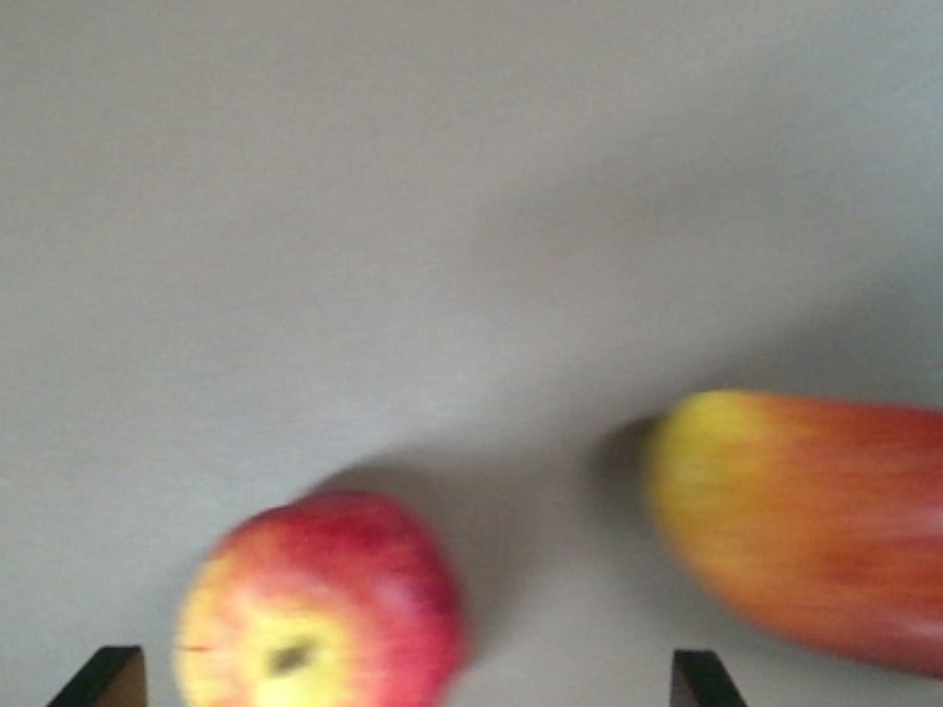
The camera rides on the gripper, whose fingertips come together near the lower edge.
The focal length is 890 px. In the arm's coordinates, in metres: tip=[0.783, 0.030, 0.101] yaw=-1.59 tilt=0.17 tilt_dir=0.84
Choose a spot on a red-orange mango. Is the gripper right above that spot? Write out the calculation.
Red-orange mango: pixel (902, 535)
Where the gripper would land: (451, 618)
Offset right in the picture ≈ 0.104 m
Offset up in the picture ≈ 0.021 m
Picture right, in the arm's axes = (cos(yaw), sin(yaw)) = (cos(-1.59), sin(-1.59)) = (-0.019, -1.000)
Picture up, in the arm's axes = (-sin(yaw), cos(yaw)) = (1.000, -0.019)
Move = offset right · picture right + offset up · picture up = 0.104 · (-0.019, -1.000) + 0.021 · (1.000, -0.019) = (0.019, -0.104) m
New position = tip + move = (0.783, 0.030) + (0.019, -0.104) = (0.802, -0.074) m
Length of the move = √(0.019² + (-0.104)²) = 0.106 m
Lined up (within 0.02 m)? 0.106 ≥ 0.02, so no
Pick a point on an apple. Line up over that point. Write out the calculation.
Apple: pixel (326, 639)
Where the gripper would land: (451, 618)
Offset right in the picture ≈ -0.028 m
Offset up in the picture ≈ -0.002 m
Picture right, in the arm's axes = (cos(yaw), sin(yaw)) = (cos(-1.59), sin(-1.59)) = (-0.019, -1.000)
Picture up, in the arm's axes = (-sin(yaw), cos(yaw)) = (1.000, -0.019)
Move = offset right · picture right + offset up · picture up = -0.028 · (-0.019, -1.000) + (-0.002) · (1.000, -0.019) = (-0.001, 0.028) m
New position = tip + move = (0.783, 0.030) + (-0.001, 0.028) = (0.782, 0.058) m
Length of the move = √((-0.001)² + 0.028²) = 0.028 m
Lined up to begin with (within 0.02 m)? 0.028 ≥ 0.02, so no
